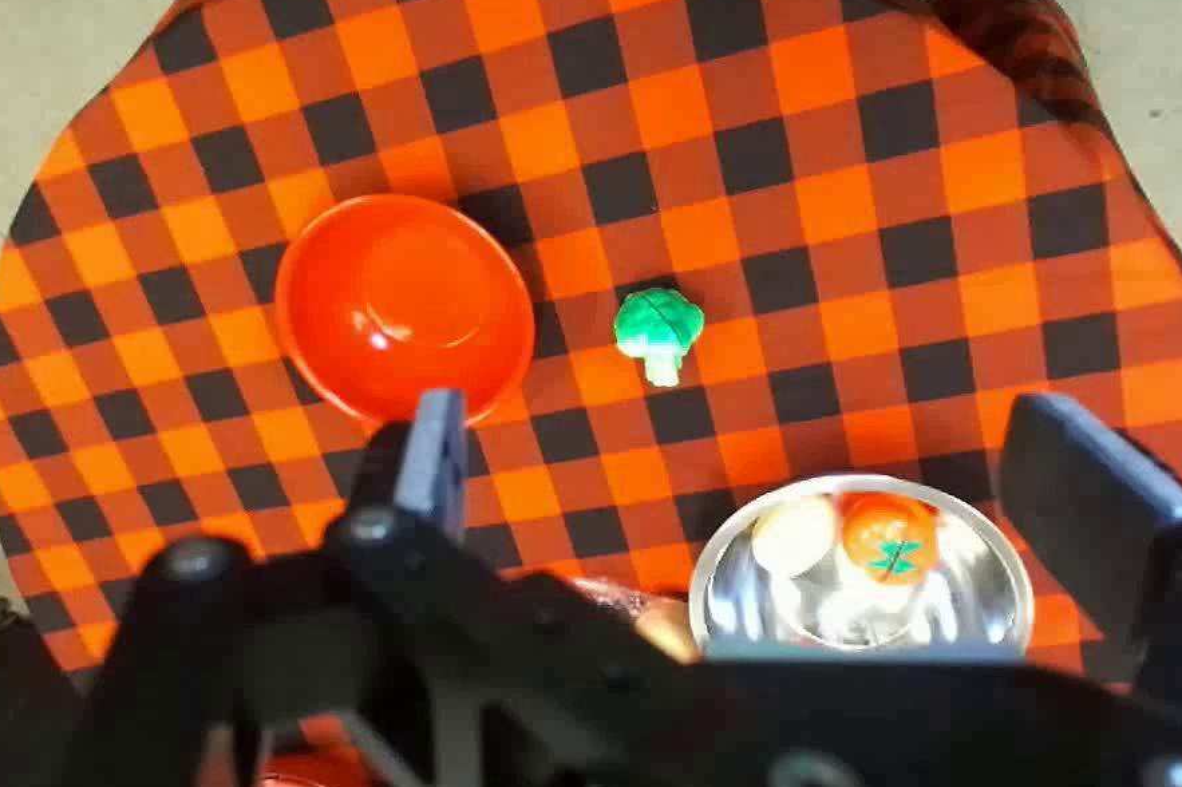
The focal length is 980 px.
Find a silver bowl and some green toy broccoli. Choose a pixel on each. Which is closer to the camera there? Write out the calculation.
Silver bowl: pixel (826, 609), depth ~ 68.0 cm
Green toy broccoli: pixel (659, 317), depth ~ 58.5 cm
Comparison: 58.5 < 68.0
Closer to the camera: green toy broccoli
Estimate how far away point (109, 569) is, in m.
0.82
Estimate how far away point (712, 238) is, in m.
0.61
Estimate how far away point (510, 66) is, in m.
0.59
